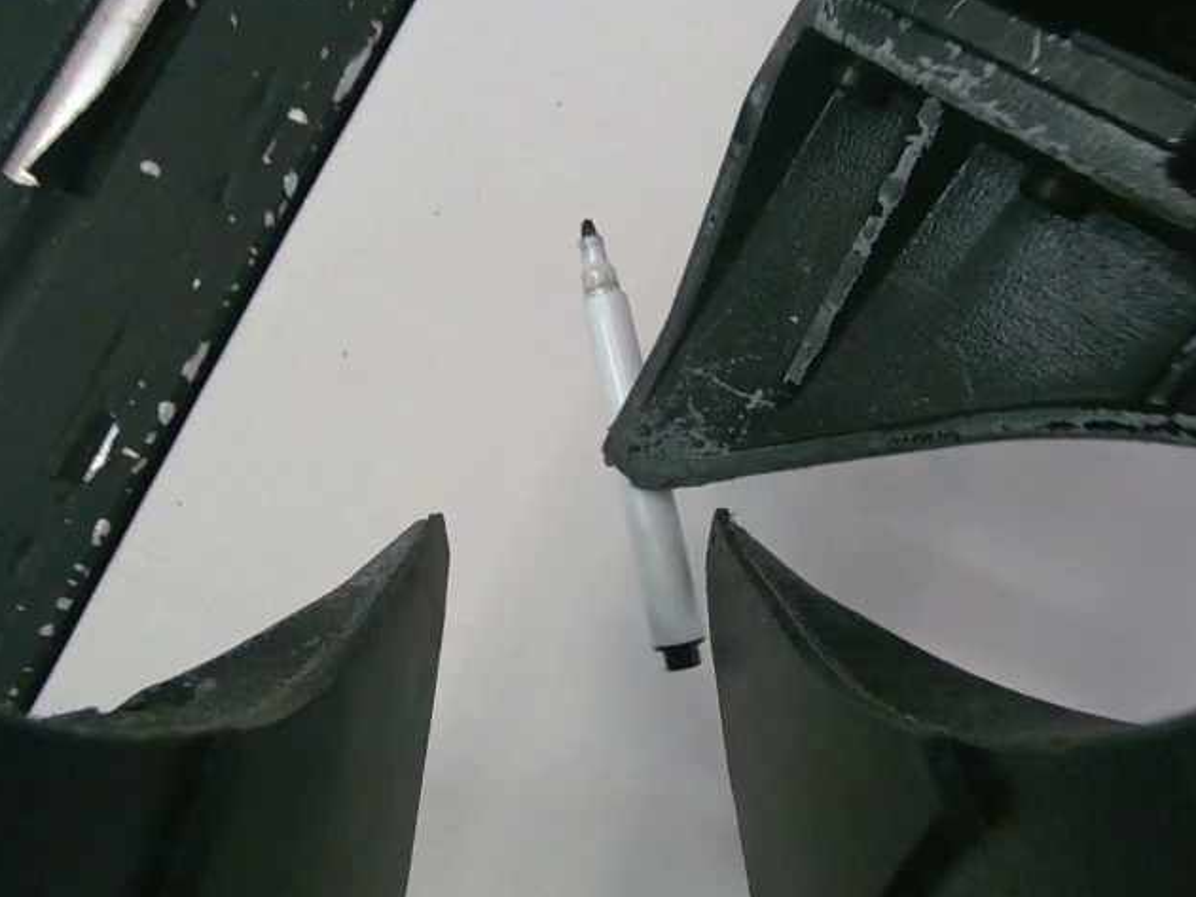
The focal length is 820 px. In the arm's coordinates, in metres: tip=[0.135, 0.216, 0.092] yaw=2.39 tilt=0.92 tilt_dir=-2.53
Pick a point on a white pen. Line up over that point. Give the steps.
White pen: pixel (677, 630)
Where the gripper would land: (500, 505)
Error right in the image ≈ 0.018 m
Error up in the image ≈ -0.018 m
Image right, in the arm's axes = (cos(yaw), sin(yaw)) = (cos(2.39), sin(2.39)) = (-0.731, 0.683)
Image up, in the arm's axes = (-sin(yaw), cos(yaw)) = (-0.683, -0.731)
Move = error right × image right + error up × image up = 0.018 × (-0.731, 0.683) + (-0.018) × (-0.683, -0.731) = (-0.001, 0.025) m
Target = tip + move = (0.135, 0.216) + (-0.001, 0.025) = (0.134, 0.241) m
Distance to move = √((-0.001)² + 0.025²) = 0.025 m
Lined up to begin with (within 0.02 m)? 0.025 ≥ 0.02, so no
